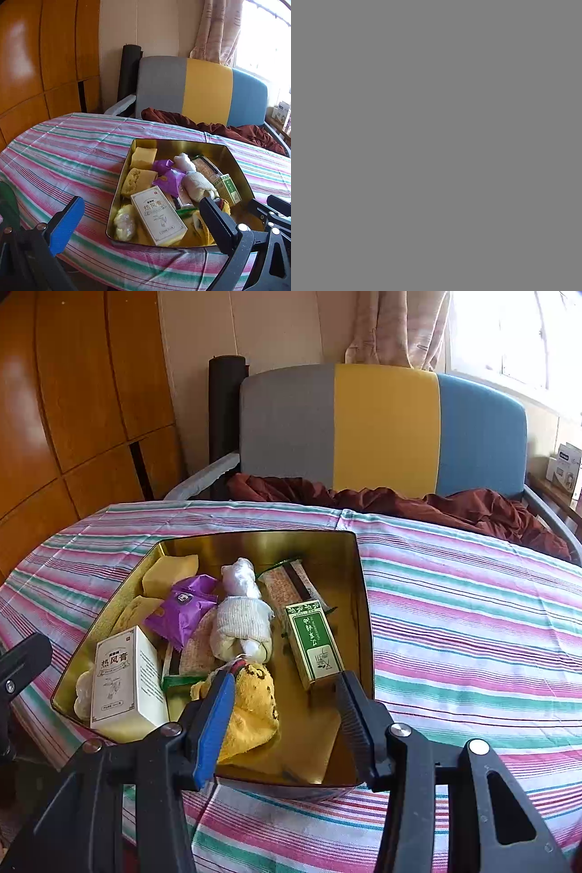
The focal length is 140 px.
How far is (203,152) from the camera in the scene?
38.3cm

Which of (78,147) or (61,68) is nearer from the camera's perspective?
(78,147)

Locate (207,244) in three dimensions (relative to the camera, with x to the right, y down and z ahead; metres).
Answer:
(0.104, 0.157, 0.163)

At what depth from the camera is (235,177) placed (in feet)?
0.953

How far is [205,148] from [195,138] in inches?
4.93

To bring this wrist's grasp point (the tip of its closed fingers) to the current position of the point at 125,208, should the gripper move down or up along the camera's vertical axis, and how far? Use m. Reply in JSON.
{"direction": "down", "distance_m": 0.061}

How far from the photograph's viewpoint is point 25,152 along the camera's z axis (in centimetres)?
40.2

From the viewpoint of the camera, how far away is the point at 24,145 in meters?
0.445

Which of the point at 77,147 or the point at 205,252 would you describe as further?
the point at 77,147

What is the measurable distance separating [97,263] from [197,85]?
1.111 meters

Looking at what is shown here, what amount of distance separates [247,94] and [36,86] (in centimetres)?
151.0

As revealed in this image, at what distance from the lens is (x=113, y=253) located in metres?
0.172

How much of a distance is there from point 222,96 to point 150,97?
57.3 cm

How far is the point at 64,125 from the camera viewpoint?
23.07 inches

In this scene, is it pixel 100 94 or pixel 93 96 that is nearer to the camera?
pixel 93 96

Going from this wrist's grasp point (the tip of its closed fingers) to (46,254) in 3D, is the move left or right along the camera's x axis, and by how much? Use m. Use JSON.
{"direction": "left", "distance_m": 0.044}

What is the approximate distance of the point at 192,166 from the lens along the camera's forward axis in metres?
0.310

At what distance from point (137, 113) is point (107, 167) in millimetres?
840

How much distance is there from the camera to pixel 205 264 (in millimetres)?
149

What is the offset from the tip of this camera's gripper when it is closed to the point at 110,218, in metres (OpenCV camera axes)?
(-0.050, 0.065, 0.056)

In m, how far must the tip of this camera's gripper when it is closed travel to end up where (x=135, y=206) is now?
0.088

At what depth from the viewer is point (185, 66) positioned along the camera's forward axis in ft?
2.972

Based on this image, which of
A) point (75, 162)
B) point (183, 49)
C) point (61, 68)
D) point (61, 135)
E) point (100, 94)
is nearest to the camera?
point (75, 162)

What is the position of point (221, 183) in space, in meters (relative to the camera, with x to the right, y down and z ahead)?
(0.163, 0.078, 0.255)

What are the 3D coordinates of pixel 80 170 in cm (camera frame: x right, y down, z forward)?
(-17.9, 6.6, 34.1)

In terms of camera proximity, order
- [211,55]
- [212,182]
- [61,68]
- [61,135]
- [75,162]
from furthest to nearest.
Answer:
1. [211,55]
2. [61,68]
3. [61,135]
4. [75,162]
5. [212,182]

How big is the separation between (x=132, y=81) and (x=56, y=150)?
0.924 meters
